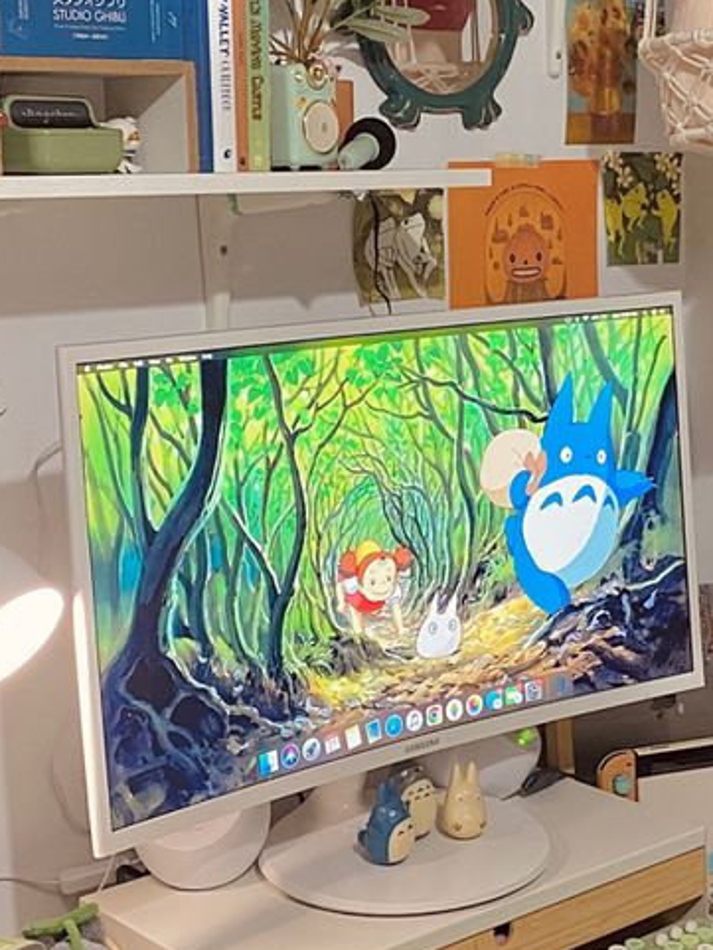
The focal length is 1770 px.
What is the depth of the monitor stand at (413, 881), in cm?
155.9
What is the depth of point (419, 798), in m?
1.588
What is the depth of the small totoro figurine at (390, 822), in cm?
156.5
